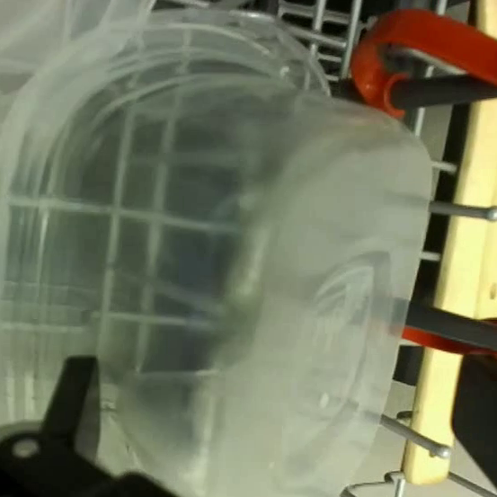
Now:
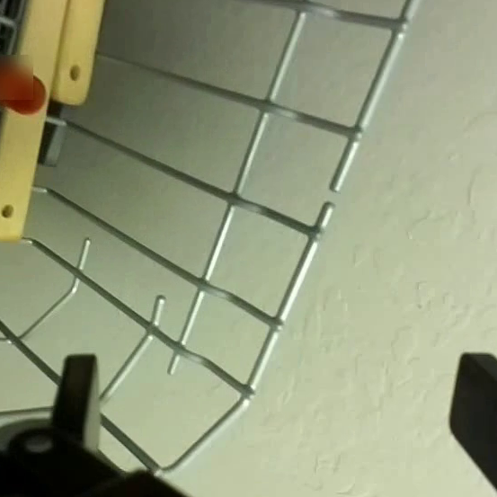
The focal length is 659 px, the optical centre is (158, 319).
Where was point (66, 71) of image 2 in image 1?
[487, 291]
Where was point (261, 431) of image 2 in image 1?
out of view
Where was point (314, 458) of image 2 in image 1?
out of view
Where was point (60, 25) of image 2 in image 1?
[480, 254]
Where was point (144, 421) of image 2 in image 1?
out of view
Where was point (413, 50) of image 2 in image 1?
out of view
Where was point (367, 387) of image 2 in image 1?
out of view
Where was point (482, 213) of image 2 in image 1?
out of view
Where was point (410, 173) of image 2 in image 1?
out of view
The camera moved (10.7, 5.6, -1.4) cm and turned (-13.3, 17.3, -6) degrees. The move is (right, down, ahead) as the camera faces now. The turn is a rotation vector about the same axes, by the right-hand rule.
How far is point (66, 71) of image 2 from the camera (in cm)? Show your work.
Match in image 1: (487, 291)
Lens distortion: small
With the camera's turn undone = (487, 291) rotated by (13.3, -17.3, 6) degrees = (280, 166)
Disparity in x = 280 - 66 = 214 px
Pixels from centre = 280 - 158 = 122 px
Depth = (focal length * move right - pixels from centre * move ahead) / disparity = (659 * 10.7 - 122 * (-1.4)) / 214 = (7051.3 - (-170.8)) / 214 = 7222.1 / 214 = 33.7 cm
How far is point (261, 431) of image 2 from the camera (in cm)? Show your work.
Match in image 1: out of view, so can't triangulate
Depth by eye ≈ 44.0 cm
